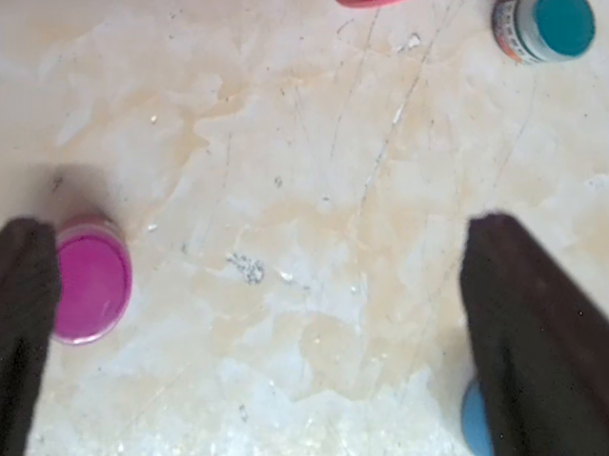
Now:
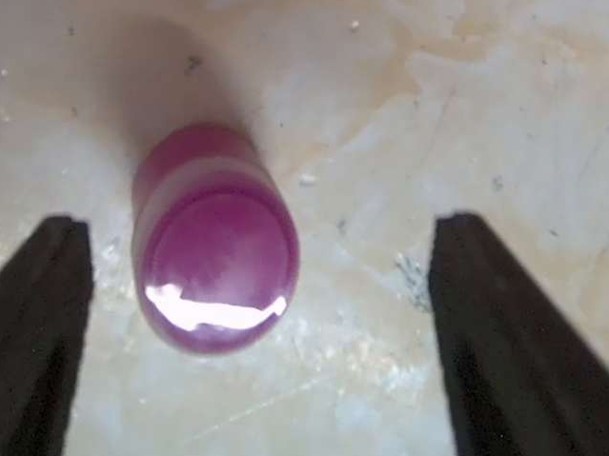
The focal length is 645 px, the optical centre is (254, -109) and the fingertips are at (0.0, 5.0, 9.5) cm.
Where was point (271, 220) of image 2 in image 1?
[118, 265]
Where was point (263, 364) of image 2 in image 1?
[158, 359]
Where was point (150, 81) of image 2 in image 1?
[32, 205]
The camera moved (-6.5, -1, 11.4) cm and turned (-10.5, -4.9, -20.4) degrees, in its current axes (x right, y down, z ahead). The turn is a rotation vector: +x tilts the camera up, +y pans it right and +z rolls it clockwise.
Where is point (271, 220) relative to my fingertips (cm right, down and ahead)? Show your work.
Same point in image 1: (118, 265)
Lens distortion: small
Corrected for the turn = (118, 265) rotated by (10.5, 4.9, 20.4) degrees = (91, 64)
Shift in x = 91 − 271 = -180 px
Pixels from centre = 91 − 254 = -163 px
Depth = (focal length × move right − pixels from centre × move ahead) ÷ shift = (645 × (-6.5) − (-163) × 11.4) ÷ (-180) = (-4192.5 − (-1858.2)) ÷ (-180) = -2334.3 ÷ (-180) = 13.0 cm
Right of the camera ≈ 0.3 cm
Down from the camera ≈ 6.2 cm
From the fingertips = (right, down, depth) − fingertips = (0.3, 6.2, 13.0) − (0.0, 5.0, 9.5) = (0.3, 1.2, 3.5) cm
Between the fingers? no
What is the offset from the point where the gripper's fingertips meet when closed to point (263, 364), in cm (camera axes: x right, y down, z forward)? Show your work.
Same point in image 1: (158, 359)
Lens distortion: small
Corrected for the turn = (158, 359) rotated by (10.5, 4.9, 20.4) degrees = (100, 150)
Shift in y = 150 − 364 = -214 px
Pixels from centre = 150 − (-109) = 259 px
Depth = (focal length × move down − pixels from centre × move ahead) ÷ shift = (645 × (-1) − 259 × 11.4) ÷ (-214) = (-645 − 2952.6) ÷ (-214) = -3597.6 ÷ (-214) = 16.8 cm
Right of the camera ≈ 0.2 cm
Down from the camera ≈ 11.6 cm
From the fingertips = (right, down, depth) − fingertips = (0.2, 11.6, 16.8) − (0.0, 5.0, 9.5) = (0.2, 6.6, 7.3) cm
Between the fingers? no
